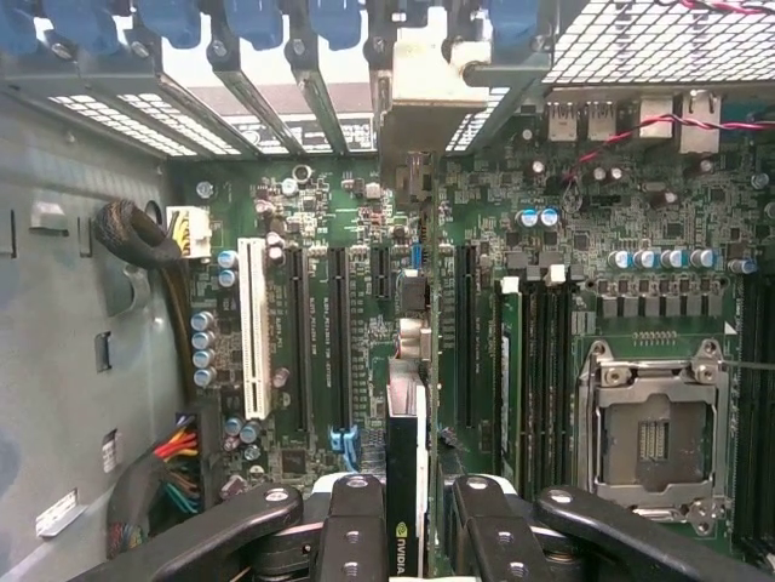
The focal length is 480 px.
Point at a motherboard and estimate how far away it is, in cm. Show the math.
Pixel: (593, 287)
Opposite edges: (191, 285), (741, 343)
Span in pixels = √((741 − 191)² + (343 − 285)²) = 553 px
True span ≈ 27.6 cm
Depth = focal length × true span ÷ span in pixels = 480 × 27.6 ÷ 553 = 24.0 cm
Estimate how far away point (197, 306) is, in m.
0.235
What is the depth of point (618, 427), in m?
0.238
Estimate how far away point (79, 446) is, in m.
0.163
